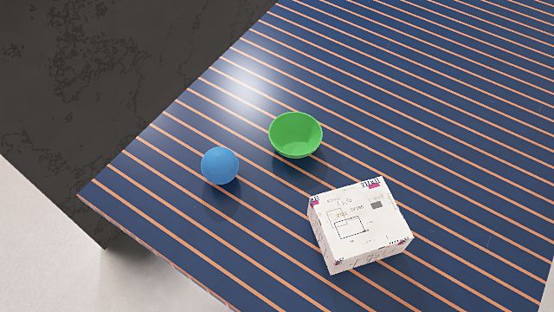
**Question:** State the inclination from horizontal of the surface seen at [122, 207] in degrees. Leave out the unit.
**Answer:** 0

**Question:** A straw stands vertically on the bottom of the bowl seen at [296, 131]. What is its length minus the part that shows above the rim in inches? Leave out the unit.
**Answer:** 1.5

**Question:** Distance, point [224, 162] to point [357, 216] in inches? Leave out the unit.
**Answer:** 9.3

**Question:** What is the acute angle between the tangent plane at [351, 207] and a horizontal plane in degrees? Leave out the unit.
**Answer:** 0

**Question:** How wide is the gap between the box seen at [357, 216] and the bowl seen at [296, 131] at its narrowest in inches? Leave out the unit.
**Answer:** 3.6

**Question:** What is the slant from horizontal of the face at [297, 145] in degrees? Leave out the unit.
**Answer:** 0

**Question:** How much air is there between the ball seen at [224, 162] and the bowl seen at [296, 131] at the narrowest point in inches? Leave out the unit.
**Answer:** 2.6

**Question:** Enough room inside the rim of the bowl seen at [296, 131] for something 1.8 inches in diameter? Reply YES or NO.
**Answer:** YES.

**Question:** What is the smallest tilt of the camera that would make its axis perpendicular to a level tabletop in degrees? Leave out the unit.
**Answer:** 33

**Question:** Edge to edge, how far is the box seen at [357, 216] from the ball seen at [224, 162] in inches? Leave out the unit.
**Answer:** 5.4

